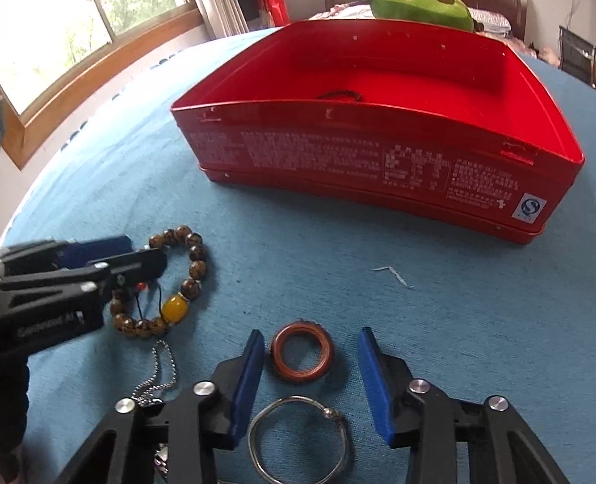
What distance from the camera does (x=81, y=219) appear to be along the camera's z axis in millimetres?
230

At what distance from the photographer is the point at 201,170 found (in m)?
0.197

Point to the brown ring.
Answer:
(303, 358)

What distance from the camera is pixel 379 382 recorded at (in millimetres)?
79

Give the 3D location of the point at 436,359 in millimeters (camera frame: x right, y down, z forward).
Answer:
(64, 53, 106)

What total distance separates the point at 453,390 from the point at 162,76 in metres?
0.692

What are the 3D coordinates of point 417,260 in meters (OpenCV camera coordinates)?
(0.063, 0.009, 0.136)

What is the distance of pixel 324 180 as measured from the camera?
15.9cm

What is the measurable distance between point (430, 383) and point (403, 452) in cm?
4.7

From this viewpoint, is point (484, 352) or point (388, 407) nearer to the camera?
point (388, 407)

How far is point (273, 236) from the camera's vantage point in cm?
16.2

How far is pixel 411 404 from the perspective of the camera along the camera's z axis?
0.066 m

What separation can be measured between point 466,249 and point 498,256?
2.1cm

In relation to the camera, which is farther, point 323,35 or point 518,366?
point 323,35

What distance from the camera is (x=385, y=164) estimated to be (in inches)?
5.16

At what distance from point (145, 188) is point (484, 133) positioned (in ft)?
0.838

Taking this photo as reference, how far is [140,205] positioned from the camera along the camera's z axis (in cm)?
21.0

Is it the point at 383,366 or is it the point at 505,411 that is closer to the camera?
the point at 505,411
